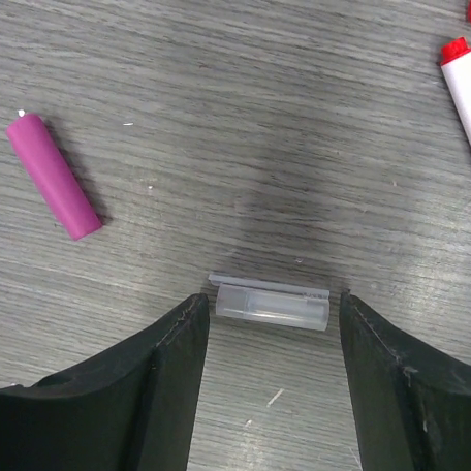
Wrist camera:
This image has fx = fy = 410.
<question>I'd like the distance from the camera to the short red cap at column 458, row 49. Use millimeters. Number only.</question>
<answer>119</answer>
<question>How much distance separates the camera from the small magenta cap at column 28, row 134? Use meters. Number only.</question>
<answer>0.129</answer>
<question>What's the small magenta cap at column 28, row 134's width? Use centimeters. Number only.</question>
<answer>1.2</answer>
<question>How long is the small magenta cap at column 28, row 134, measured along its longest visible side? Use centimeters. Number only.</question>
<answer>4.1</answer>
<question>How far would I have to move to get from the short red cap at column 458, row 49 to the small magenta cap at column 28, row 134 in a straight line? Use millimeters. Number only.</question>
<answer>136</answer>
